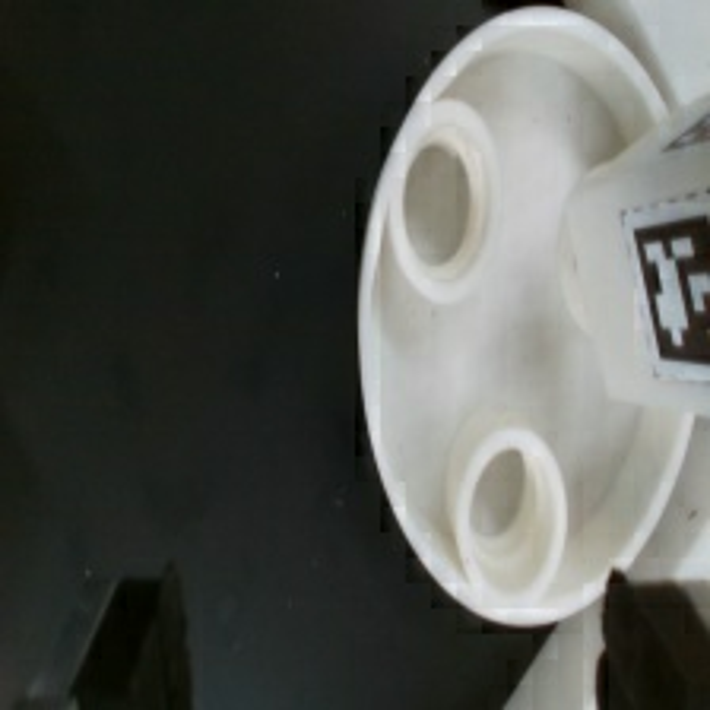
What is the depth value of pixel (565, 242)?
16.5 centimetres.

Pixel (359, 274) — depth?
17.4 centimetres.

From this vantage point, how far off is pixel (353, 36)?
16.9 centimetres.

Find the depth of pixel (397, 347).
16.4 centimetres.

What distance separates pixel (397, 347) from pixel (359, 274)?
2.1 centimetres.

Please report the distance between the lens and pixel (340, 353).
17.6 centimetres.

